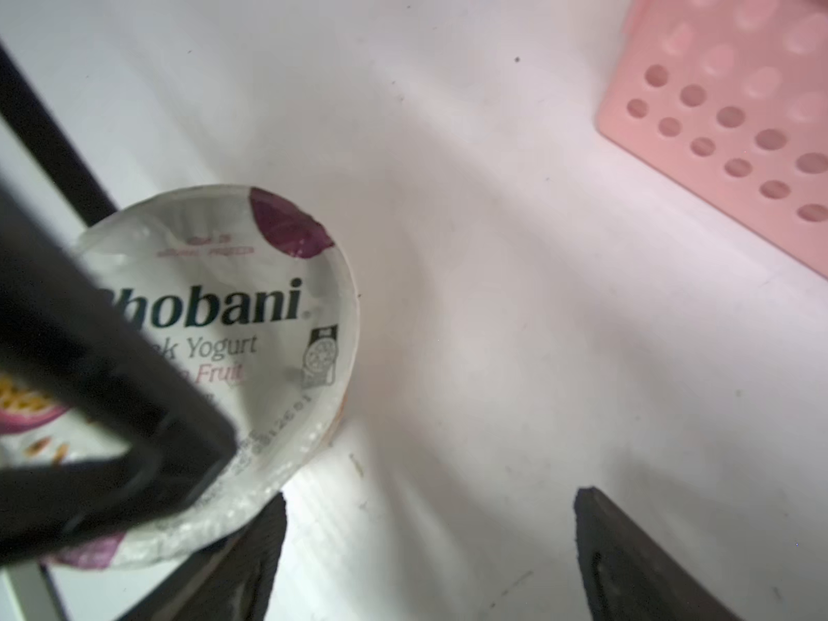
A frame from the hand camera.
How far is the pink basket at (782,107) laterally from where the fingertips are? Answer: Should be 11.8 centimetres right.
Give me the side offset to the lid at (254,300), measured from the fingertips. Answer: Estimate: 4.7 centimetres left.
Hand frame: the lid at (254,300)'s up/down offset from the tool axis? Answer: Roughly 4.6 centimetres up.
how far do I still have to push forward to be even with the lid at (254,300) Answer: 2.6 centimetres ahead.
What forward distance along the gripper's pointing direction separates the fingertips from the pink basket at (782,107)? Answer: 6.7 centimetres or so.
